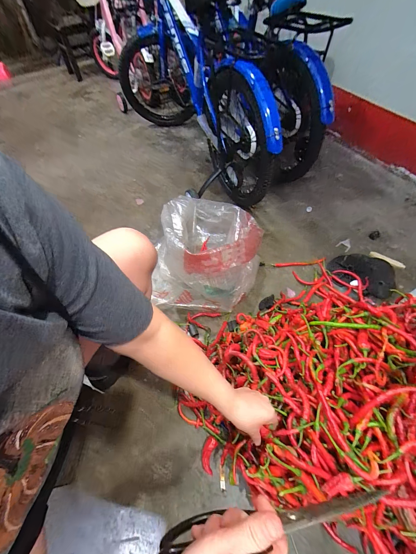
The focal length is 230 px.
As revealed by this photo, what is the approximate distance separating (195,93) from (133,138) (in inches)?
21.61

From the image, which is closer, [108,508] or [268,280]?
[108,508]

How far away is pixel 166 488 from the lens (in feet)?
1.657

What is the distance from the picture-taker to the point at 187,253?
603 mm

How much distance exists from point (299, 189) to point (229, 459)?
109.3cm

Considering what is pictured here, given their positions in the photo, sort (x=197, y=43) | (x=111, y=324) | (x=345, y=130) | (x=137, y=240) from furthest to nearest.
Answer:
(x=345, y=130) > (x=197, y=43) > (x=137, y=240) > (x=111, y=324)

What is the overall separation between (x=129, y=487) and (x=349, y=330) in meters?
0.637

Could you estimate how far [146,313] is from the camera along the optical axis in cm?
28.2

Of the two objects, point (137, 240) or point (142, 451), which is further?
point (142, 451)

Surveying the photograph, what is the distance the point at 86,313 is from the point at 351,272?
2.825ft

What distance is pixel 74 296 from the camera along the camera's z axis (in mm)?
193

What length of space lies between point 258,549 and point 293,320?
506 millimetres

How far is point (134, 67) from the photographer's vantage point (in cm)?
144.2

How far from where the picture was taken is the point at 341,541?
439 millimetres

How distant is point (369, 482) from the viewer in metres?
0.334

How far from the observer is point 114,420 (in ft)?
1.954

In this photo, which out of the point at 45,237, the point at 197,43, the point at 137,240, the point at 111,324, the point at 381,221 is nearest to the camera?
the point at 45,237

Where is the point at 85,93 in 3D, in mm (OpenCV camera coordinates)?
(-830, -1206, 1660)

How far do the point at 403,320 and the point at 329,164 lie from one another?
2.914ft

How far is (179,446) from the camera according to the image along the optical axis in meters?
0.548

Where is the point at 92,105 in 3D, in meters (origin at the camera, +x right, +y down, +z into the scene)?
(-0.754, -1.084, 1.597)

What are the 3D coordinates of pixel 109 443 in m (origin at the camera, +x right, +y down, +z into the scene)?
(-0.260, 0.441, 0.557)

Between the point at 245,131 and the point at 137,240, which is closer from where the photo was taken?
the point at 137,240
